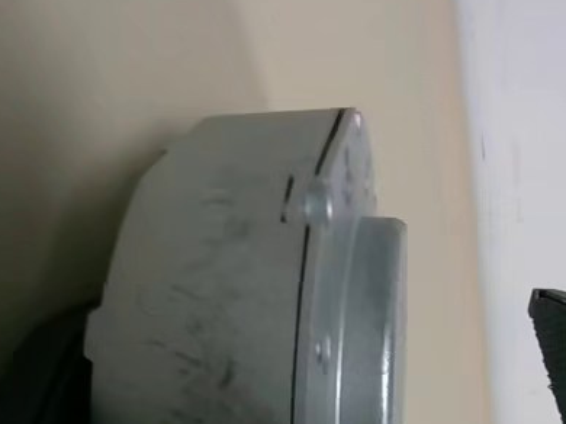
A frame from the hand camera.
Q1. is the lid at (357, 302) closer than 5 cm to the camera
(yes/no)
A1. No.

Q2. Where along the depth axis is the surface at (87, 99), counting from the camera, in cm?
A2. 9.5 cm.

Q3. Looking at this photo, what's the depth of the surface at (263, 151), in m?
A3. 0.083 m.

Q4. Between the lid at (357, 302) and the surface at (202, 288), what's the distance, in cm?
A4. 2.1 cm.

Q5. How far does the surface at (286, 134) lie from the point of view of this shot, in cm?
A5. 8.7 cm.

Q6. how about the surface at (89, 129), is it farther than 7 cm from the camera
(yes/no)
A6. Yes.

